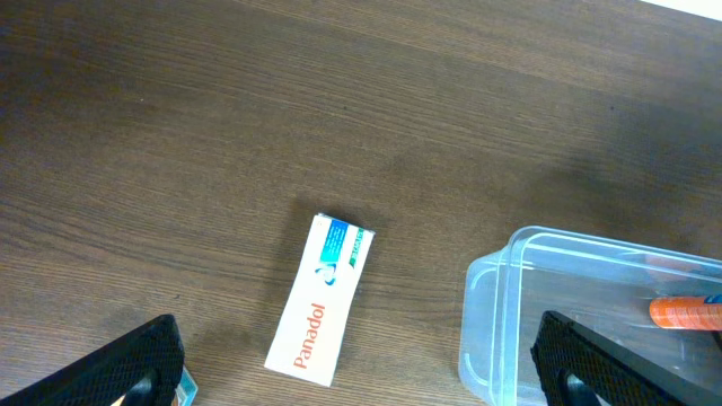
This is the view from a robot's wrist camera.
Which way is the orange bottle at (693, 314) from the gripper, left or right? right
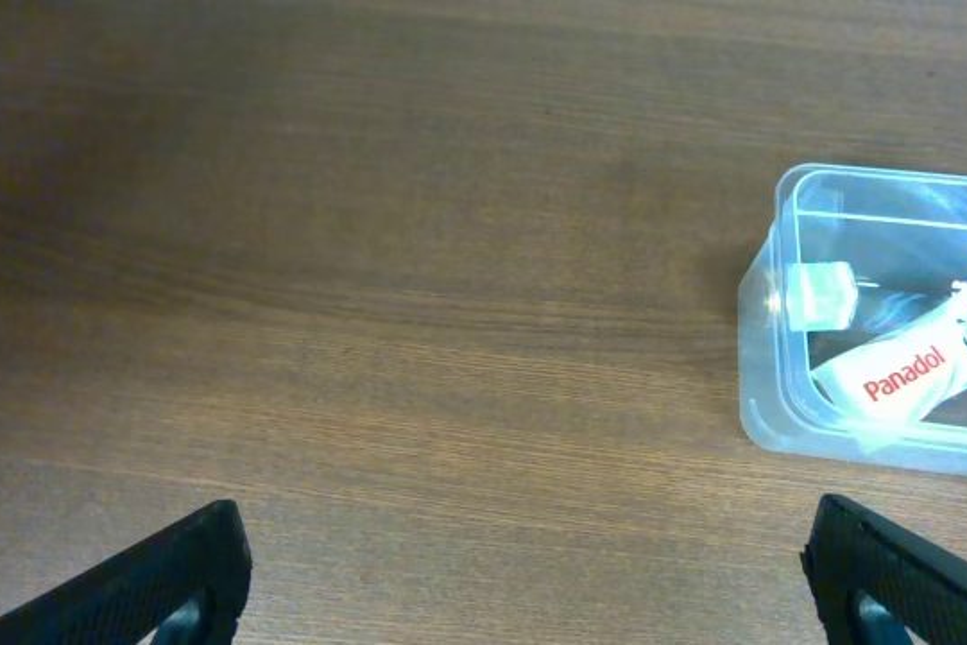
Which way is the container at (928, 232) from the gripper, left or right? right
